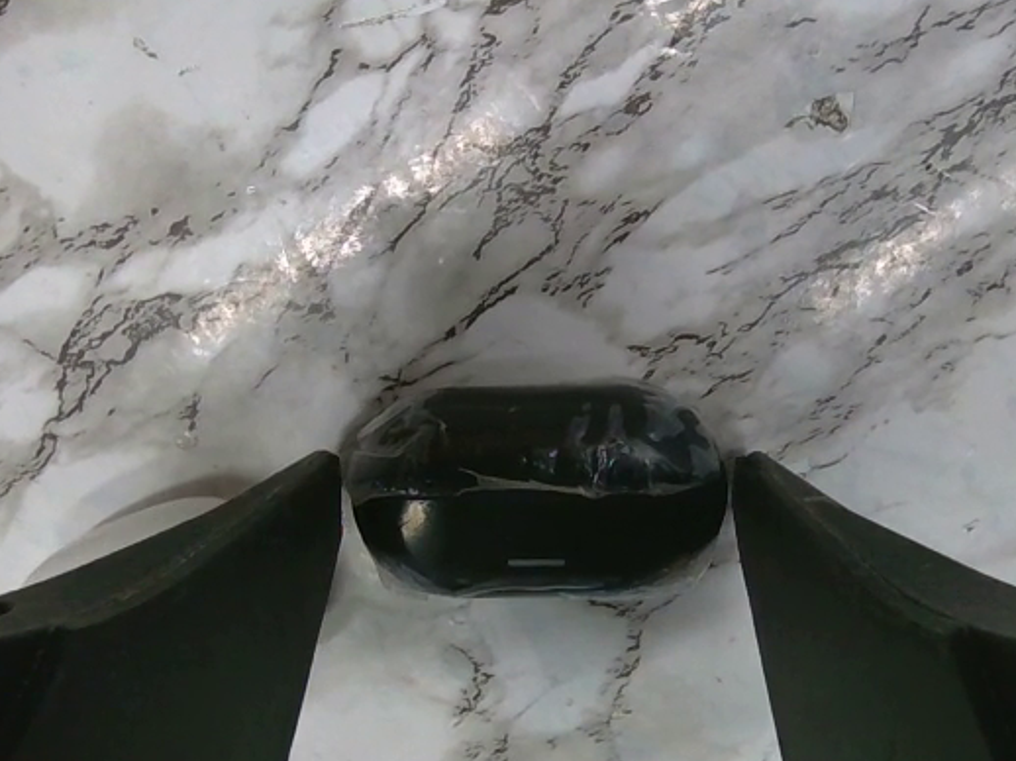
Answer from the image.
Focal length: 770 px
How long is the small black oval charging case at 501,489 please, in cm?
About 6.5 centimeters

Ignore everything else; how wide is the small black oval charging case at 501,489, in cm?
About 3.5 centimeters

